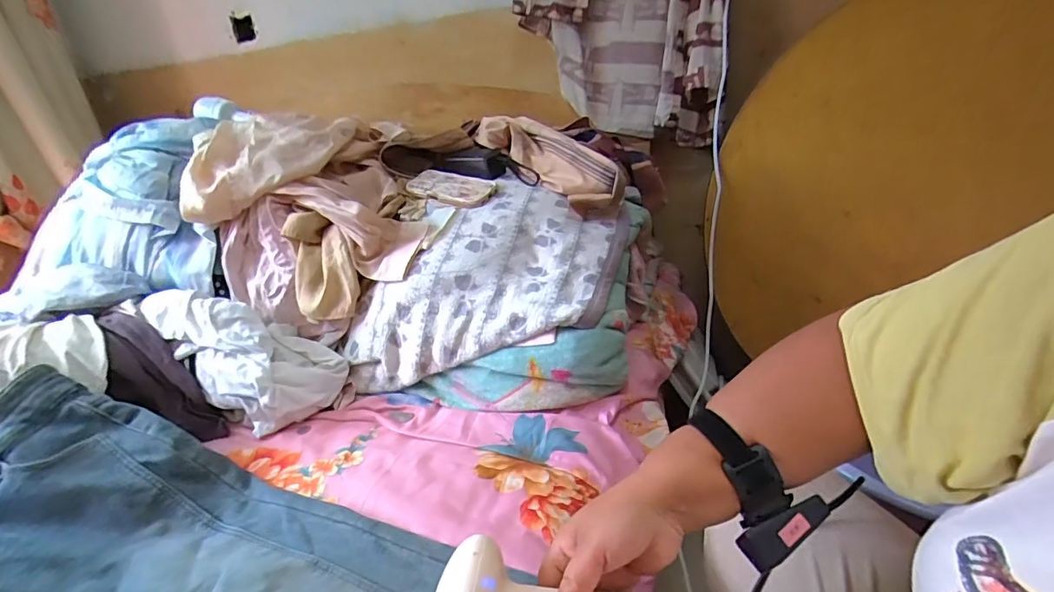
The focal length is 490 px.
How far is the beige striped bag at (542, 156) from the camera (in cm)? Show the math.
Endpoints: (482, 118), (617, 208)
Actual size ≈ 29.7 cm
Size in pixels = √((617 - 482)² + (208 - 118)²) = 162 px
Distance from the camera = focal length × actual size / size in pixels = 490 × 29.7 / 162 = 89.8 cm
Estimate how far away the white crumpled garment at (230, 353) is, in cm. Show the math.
Endpoints: (137, 306), (328, 407)
Actual size ≈ 32.3 cm
Size in pixels = √((328 - 137)² + (407 - 306)²) = 216 px
Distance from the camera = focal length × actual size / size in pixels = 490 × 32.3 / 216 = 73.3 cm
